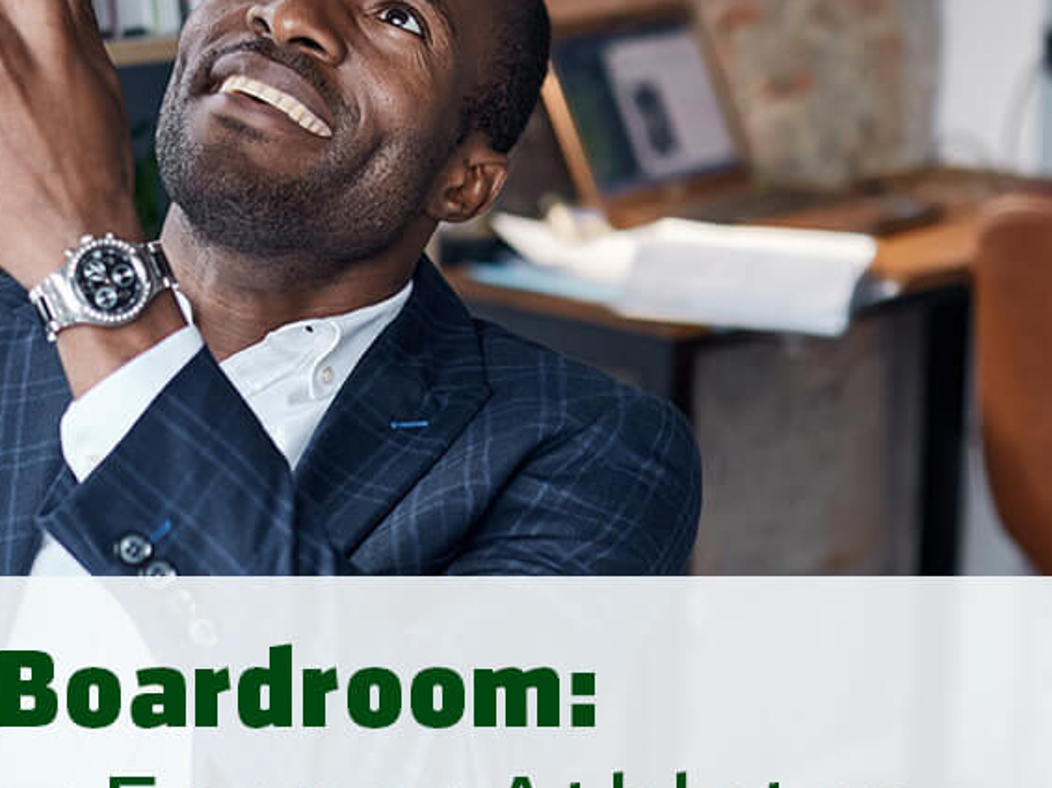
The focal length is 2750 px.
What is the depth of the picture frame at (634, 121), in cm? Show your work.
Edge pixels: (617, 2), (679, 203)
Physical size ≈ 27.2 cm
Apparent size = √((679 − 617)² + (203 − 2)²) = 210 px
Distance from the camera = focal length × physical size ÷ apparent size = 2750 × 27.2 ÷ 210 = 356.2 cm
